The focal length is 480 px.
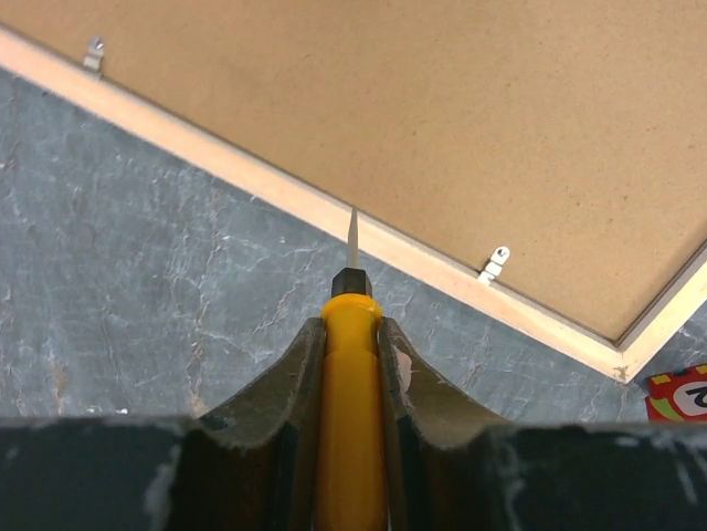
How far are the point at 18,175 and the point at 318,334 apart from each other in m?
0.250

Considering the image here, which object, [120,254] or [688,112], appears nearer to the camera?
[688,112]

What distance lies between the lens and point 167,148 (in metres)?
0.252

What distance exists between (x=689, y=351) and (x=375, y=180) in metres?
0.214

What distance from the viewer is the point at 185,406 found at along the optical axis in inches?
13.12

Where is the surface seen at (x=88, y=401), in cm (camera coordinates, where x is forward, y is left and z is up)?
(34.0, 18.8, -9.6)

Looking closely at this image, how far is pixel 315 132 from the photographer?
9.48 inches

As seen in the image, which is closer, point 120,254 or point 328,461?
point 328,461

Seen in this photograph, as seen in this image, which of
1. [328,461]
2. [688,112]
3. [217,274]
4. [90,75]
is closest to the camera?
[328,461]

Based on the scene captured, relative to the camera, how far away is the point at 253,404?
0.268 feet

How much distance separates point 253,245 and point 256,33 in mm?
112

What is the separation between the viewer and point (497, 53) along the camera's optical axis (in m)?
0.218

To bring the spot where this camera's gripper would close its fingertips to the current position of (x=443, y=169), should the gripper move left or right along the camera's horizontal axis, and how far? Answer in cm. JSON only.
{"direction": "right", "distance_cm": 4.6}

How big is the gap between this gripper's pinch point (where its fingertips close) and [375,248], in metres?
0.116

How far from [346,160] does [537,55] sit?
4.00 inches

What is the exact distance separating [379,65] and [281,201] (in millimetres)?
85

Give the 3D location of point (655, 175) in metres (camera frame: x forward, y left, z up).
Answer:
(0.232, -0.149, 0.044)

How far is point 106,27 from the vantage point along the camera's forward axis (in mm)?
235

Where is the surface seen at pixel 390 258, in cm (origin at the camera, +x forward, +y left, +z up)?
(26.2, -2.0, 0.4)

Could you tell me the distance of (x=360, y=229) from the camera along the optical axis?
0.843 feet

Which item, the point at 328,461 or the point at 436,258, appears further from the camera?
the point at 436,258

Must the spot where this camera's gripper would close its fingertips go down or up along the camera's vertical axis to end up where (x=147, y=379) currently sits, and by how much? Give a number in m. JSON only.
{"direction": "down", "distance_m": 0.059}

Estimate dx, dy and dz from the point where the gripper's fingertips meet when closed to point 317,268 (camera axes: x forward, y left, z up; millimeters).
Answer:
(132, 21, 17)

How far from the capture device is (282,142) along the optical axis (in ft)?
0.802

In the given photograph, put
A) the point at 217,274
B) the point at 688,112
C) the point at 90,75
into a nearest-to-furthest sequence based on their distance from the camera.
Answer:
1. the point at 688,112
2. the point at 90,75
3. the point at 217,274

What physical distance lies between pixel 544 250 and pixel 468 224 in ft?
0.141

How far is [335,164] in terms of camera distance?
0.246 metres
